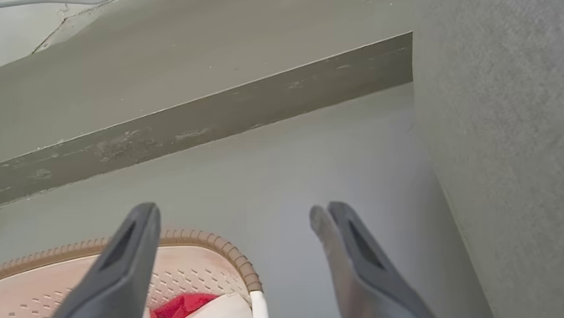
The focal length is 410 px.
- camera-to-surface at x=166, y=96 distance (centimetres): 52
- measured depth of the surface at x=382, y=151 (centimetres): 48
- distance camera to the surface at x=53, y=89 (centimetres): 60
- distance the surface at x=166, y=96 to the surface at x=44, y=105 (centimetres): 21
- camera range to the surface at x=44, y=105 (centimetres): 58
- the surface at x=105, y=271 camera distance (centimetres): 8
